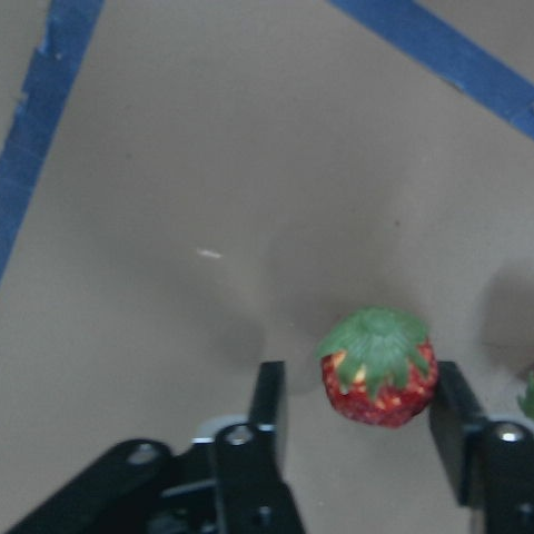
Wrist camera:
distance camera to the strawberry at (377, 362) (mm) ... 129
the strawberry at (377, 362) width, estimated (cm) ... 3
